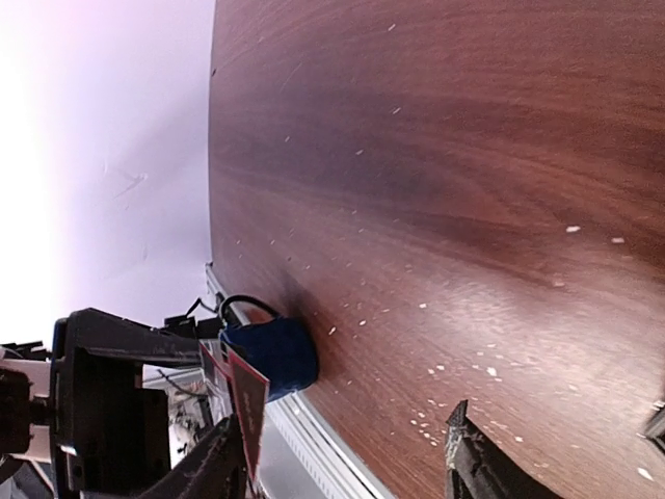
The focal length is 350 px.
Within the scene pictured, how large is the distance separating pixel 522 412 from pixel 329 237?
202mm

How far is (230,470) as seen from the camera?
7.9 centimetres

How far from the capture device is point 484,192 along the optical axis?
0.167m

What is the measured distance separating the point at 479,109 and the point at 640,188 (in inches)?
3.49

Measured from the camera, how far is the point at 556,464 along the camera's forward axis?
0.138m

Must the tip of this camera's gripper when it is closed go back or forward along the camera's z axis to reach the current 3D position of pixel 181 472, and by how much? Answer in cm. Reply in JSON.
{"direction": "back", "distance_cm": 3.1}

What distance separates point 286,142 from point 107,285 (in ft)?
1.886

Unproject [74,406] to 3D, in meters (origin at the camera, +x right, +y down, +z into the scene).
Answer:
(-0.117, 0.071, 0.115)

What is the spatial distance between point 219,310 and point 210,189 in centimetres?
23.2

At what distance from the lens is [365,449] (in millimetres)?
301

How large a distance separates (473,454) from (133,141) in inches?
28.68

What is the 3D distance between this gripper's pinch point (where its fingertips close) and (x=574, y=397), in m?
0.120

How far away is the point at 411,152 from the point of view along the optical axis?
0.675 ft

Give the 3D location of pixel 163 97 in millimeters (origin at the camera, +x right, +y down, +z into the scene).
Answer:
(-345, -298, 598)

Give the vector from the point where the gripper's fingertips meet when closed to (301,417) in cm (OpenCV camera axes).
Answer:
(-4.8, 16.4, 32.6)

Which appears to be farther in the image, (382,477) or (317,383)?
(317,383)

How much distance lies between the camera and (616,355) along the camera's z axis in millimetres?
114

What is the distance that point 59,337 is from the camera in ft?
0.434

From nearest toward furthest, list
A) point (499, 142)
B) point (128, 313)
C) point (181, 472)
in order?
1. point (181, 472)
2. point (499, 142)
3. point (128, 313)

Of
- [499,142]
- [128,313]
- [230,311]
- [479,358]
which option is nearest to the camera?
[499,142]

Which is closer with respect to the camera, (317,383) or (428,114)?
(428,114)

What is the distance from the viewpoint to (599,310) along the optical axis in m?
0.122

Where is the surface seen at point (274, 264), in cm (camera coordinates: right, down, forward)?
(-7.4, 2.0, 41.4)

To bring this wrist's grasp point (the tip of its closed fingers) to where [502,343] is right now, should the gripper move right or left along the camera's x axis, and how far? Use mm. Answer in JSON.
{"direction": "right", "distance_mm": 85}

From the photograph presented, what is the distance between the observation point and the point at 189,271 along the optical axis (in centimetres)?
75.2

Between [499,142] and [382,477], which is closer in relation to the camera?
[499,142]
